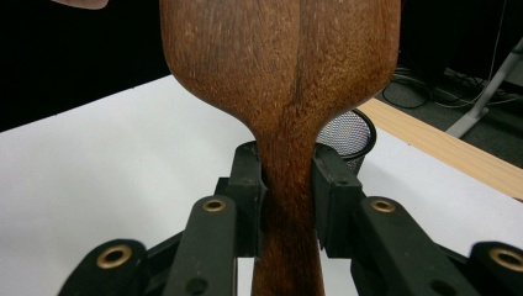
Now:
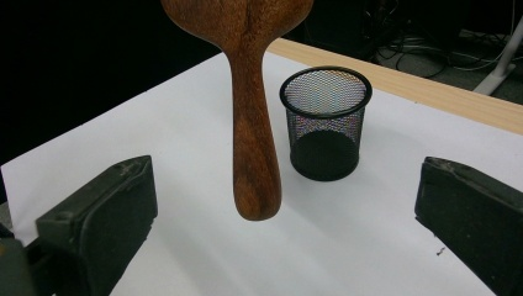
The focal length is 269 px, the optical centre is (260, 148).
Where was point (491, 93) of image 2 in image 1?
[465, 132]
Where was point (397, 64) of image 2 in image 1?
[384, 91]
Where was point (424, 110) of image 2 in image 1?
[417, 154]
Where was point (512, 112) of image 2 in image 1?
[496, 167]
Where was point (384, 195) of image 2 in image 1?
hidden
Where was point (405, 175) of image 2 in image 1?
hidden
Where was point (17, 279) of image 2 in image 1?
on the gripper
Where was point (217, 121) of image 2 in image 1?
[206, 133]
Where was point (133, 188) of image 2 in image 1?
on the gripper
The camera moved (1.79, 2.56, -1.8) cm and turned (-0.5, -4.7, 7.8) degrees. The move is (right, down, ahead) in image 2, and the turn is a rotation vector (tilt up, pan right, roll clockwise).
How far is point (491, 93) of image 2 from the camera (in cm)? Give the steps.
Same point in image 1: (465, 132)
Lens distortion: small
With the camera's turn undone = (465, 132) rotated by (0.5, 4.7, -7.8) degrees = (498, 97)
Shift in x = 498 - 491 = 7 px, too small to triangulate
Depth ≈ 128.7 cm
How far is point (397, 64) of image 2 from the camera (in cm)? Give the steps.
Same point in image 1: (384, 91)
Lens distortion: small
With the camera's turn undone = (384, 91) rotated by (0.5, 4.7, -7.8) degrees = (402, 68)
Shift in x = 402 - 397 = 5 px, too small to triangulate
Depth ≈ 161.0 cm
